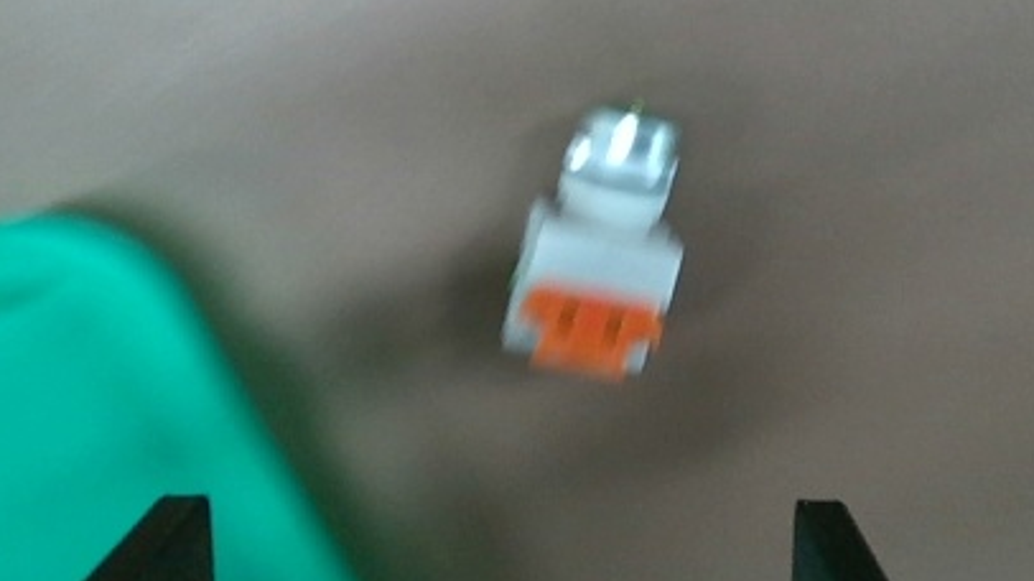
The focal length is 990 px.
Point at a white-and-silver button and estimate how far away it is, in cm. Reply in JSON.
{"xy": [599, 253], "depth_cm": 24.9}
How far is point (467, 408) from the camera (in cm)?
28.0
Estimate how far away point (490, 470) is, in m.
0.28
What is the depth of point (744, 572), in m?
0.30
